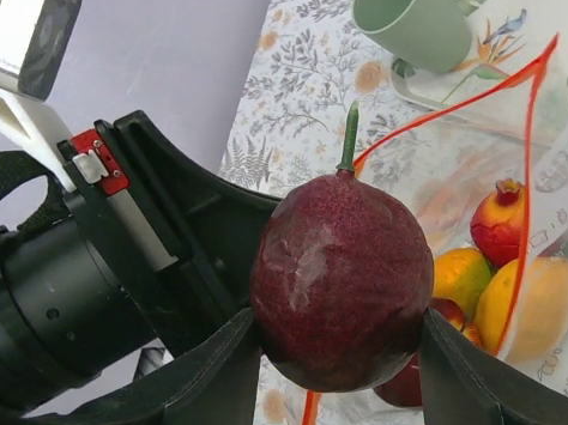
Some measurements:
Which of the dark red fruit @ [340, 287] or the green cup @ [408, 12] would a ball rolled straight from the camera at constant speed take longer to hit, if aimed at each in turn?
The green cup.
Scanning the photo bottom row first and moving up, which gets encountered earlier, the green cup @ [408, 12] or the dark red fruit @ [340, 287]?
The dark red fruit.
Considering only the green cup @ [408, 12] and the dark red fruit @ [340, 287], is the dark red fruit @ [340, 287] in the background or the foreground?
The foreground.
